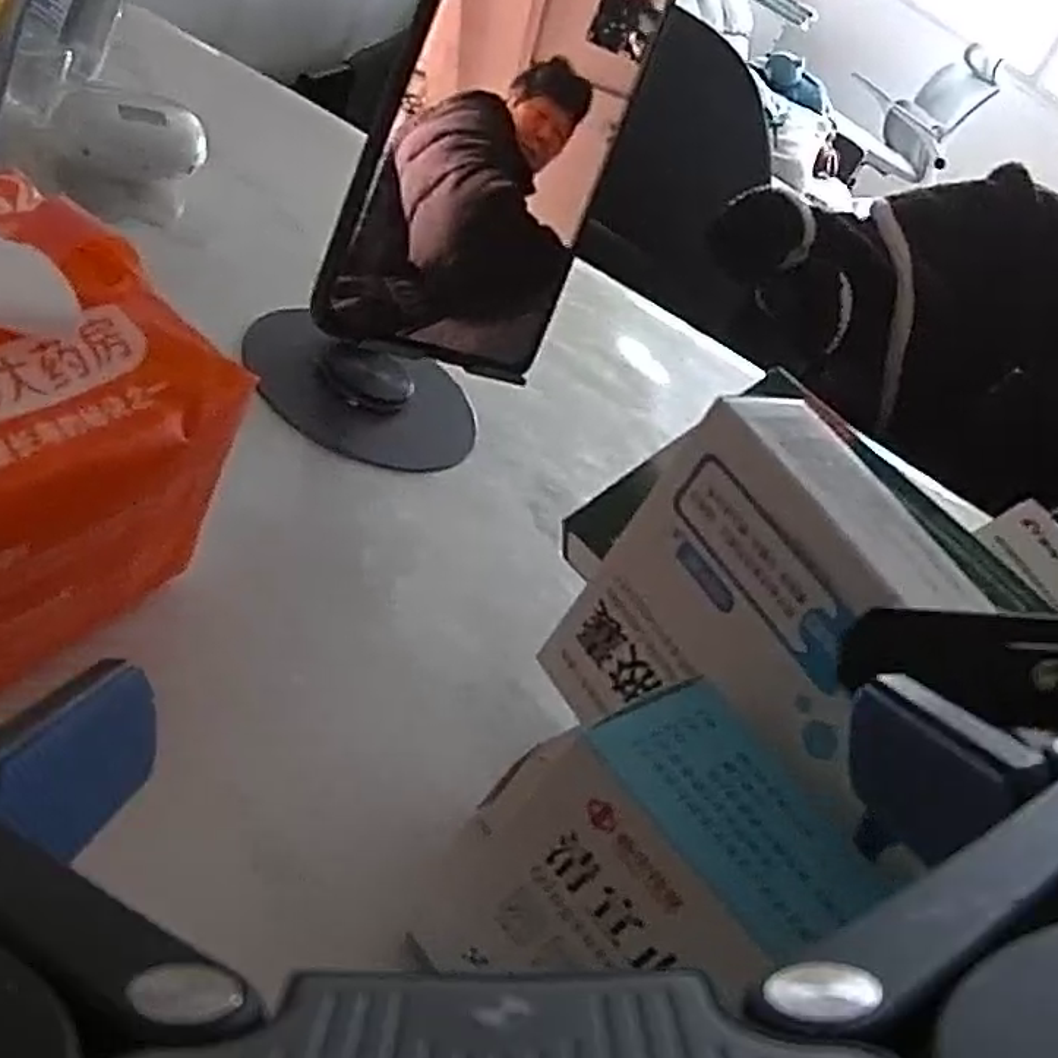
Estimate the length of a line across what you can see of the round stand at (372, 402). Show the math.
Physical size ≈ 8.3 cm
Edges: (242, 348), (473, 444)
Size in pixels = √((473 - 242)² + (444 - 348)²) = 250 px
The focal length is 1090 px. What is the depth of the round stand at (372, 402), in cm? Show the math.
Depth = focal length × physical size / size in pixels = 1090 × 8.3 / 250 = 36.2 cm
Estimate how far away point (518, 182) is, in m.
0.305
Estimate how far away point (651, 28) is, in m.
0.304
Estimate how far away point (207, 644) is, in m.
0.243
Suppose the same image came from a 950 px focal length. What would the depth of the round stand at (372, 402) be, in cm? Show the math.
Depth = focal length × physical size / size in pixels = 950 × 8.3 / 250 = 31.5 cm
